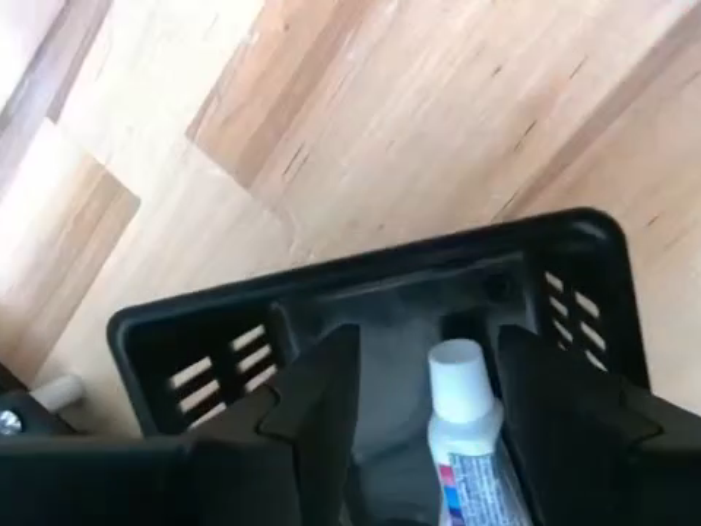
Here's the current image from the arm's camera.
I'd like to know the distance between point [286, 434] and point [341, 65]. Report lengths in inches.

Around 4.4 inches.

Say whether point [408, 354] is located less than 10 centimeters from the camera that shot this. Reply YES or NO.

NO

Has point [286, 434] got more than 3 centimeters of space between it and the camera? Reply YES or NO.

YES

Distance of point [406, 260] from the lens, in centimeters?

Looks like 9.7 centimeters.

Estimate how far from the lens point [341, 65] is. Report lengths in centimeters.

Looks like 13.8 centimeters.

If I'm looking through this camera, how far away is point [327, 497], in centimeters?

Approximately 7.8 centimeters.

